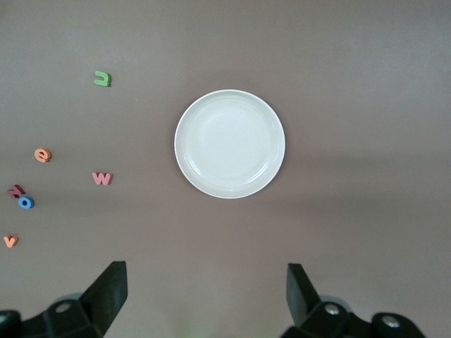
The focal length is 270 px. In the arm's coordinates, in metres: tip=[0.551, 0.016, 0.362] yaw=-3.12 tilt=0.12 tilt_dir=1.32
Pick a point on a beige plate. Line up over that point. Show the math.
Beige plate: at (229, 144)
Where the gripper would land: (225, 157)
Offset right in the picture ≈ 0.007 m
Offset up in the picture ≈ 0.025 m
Picture right, in the arm's axes = (cos(yaw), sin(yaw)) = (cos(-3.12), sin(-3.12)) = (-1.000, -0.022)
Picture up, in the arm's axes = (-sin(yaw), cos(yaw)) = (0.022, -1.000)
Move = offset right * picture right + offset up * picture up = 0.007 * (-1.000, -0.022) + 0.025 * (0.022, -1.000) = (-0.006, -0.025) m
Target = tip + move = (0.551, 0.016) + (-0.006, -0.025) = (0.545, -0.009) m
Distance to move = sqrt((-0.006)^2 + (-0.025)^2) = 0.026 m
Lined up before moving (within 0.02 m)? 0.026 >= 0.02, so no
